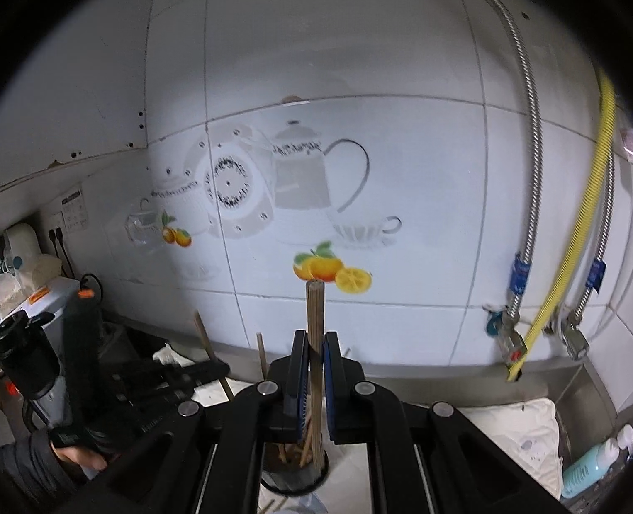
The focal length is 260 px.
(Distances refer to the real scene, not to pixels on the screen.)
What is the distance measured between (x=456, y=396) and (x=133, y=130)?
64.7 cm

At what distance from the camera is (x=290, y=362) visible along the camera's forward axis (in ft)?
0.310

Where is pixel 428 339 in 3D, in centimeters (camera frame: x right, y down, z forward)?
(15.9, 11.5, 32.1)

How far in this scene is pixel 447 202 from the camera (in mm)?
250

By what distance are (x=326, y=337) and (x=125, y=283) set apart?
0.545 m

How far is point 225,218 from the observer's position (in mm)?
323

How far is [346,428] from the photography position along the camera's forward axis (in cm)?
6.3

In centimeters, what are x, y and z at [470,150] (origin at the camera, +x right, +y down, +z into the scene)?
(16.5, -11.6, 22.1)

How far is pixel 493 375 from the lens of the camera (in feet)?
0.963

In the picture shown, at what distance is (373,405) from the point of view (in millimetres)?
66

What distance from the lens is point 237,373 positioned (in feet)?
1.331

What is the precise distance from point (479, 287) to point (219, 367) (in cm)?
31.3

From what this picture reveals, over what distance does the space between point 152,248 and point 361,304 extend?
0.358 m

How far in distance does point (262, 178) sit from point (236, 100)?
109 millimetres

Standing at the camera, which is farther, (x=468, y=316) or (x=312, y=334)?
(x=468, y=316)

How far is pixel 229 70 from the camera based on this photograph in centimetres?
24.2

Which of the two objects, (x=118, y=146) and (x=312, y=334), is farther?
(x=118, y=146)

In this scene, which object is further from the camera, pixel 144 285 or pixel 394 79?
pixel 144 285

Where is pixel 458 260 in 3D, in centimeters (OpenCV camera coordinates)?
(17.0, 0.3, 27.0)

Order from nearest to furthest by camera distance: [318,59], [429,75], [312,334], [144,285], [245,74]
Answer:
1. [312,334]
2. [429,75]
3. [318,59]
4. [245,74]
5. [144,285]

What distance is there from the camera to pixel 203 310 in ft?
1.325

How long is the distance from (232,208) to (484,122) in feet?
1.055

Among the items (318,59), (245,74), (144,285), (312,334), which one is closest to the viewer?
(312,334)
